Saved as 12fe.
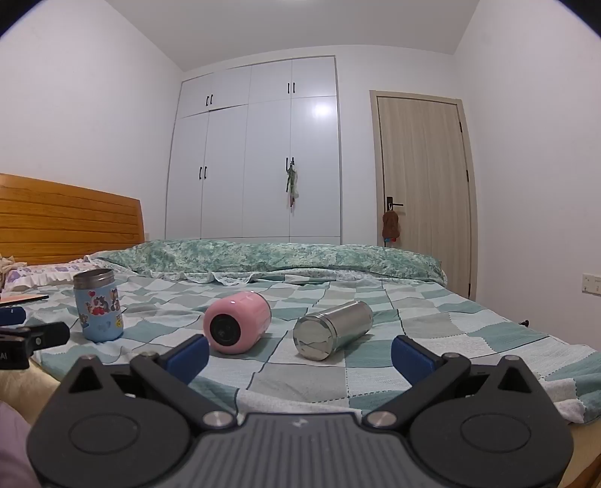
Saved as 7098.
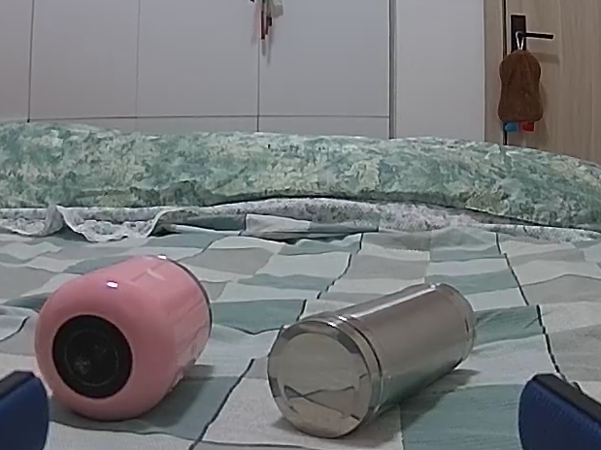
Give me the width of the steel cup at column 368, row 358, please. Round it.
Maybe 6 centimetres.
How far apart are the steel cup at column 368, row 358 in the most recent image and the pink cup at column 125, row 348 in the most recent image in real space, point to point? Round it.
About 12 centimetres, straight-line.
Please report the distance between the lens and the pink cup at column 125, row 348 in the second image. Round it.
36 centimetres from the camera.
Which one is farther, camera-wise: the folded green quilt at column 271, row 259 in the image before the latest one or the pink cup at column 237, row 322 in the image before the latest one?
The folded green quilt sits farther back.
